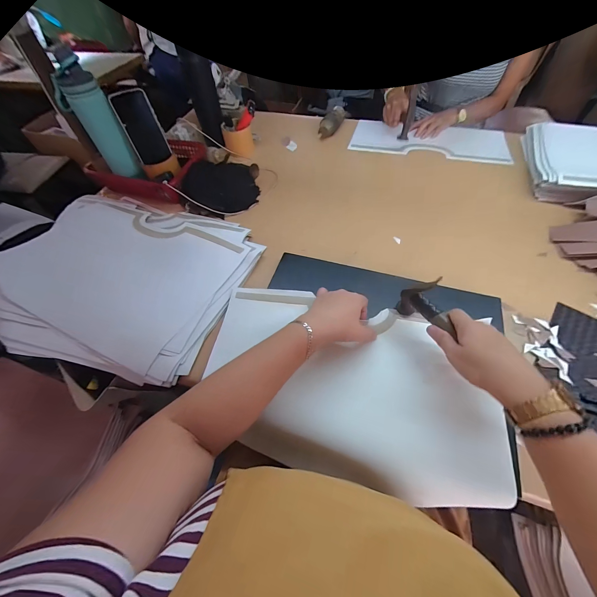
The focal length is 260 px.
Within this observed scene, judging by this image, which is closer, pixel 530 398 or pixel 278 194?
pixel 530 398

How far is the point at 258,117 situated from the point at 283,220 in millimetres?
481

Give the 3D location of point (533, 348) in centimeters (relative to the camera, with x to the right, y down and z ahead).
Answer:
(38.4, 8.2, 42.6)

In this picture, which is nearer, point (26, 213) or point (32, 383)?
point (32, 383)

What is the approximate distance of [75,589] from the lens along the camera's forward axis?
14.1 centimetres

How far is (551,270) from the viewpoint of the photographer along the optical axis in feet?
1.653

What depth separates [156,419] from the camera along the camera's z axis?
274mm

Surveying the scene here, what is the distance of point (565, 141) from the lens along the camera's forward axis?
2.161 feet

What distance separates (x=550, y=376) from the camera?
1.324 ft

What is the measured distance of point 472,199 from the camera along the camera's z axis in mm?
616

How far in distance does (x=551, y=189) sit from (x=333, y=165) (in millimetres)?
516

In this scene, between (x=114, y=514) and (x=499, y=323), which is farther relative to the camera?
(x=499, y=323)

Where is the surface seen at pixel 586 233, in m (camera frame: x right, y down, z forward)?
(0.568, -0.127, 0.515)

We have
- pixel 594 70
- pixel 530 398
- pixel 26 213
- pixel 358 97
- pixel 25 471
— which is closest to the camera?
pixel 530 398

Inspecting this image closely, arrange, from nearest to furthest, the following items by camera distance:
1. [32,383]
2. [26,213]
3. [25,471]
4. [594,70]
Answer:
1. [25,471]
2. [32,383]
3. [26,213]
4. [594,70]

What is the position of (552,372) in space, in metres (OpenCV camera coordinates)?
(0.396, 0.116, 0.406)

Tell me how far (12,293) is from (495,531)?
1017 mm

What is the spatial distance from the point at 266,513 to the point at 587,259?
2.281 feet

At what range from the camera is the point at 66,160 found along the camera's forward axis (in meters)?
1.390

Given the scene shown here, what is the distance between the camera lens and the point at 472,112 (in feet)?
2.752

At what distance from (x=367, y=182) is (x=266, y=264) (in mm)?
374

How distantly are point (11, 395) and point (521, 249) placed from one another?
113.9 cm

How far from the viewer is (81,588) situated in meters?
0.143
